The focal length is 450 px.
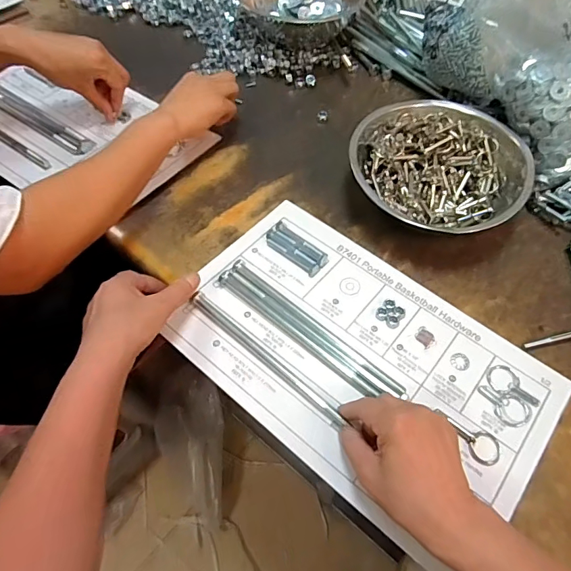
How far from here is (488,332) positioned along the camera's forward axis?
45.1 centimetres

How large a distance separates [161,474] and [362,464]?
2.868ft

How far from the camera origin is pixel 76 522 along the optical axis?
29.9cm

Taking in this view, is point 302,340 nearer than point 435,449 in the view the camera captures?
No

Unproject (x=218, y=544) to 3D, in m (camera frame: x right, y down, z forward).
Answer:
(-0.140, 0.564, 1.009)

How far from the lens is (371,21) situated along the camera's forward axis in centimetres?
76.7

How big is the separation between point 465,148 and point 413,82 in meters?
0.21

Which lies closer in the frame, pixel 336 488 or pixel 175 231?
pixel 336 488

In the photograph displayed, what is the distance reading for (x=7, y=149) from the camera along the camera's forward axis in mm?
639

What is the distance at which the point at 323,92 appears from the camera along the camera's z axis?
0.71 m

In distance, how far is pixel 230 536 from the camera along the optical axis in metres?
1.01

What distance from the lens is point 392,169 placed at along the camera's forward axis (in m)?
0.54

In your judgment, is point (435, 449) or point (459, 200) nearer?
point (435, 449)

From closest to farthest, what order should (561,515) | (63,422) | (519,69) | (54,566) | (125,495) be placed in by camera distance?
(54,566) < (63,422) < (561,515) < (519,69) < (125,495)

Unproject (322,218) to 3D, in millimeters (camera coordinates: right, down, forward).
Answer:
(49, -85, 555)

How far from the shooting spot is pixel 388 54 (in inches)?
28.69

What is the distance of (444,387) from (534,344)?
0.11m

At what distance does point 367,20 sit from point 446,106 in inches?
11.91

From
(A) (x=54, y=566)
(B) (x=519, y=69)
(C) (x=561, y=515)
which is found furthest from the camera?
(B) (x=519, y=69)

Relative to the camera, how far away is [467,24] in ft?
1.89

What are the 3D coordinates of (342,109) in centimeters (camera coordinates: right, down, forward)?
(9.0, -27.1, 67.3)

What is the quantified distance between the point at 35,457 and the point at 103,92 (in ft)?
1.70

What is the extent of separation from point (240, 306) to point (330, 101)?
1.283ft
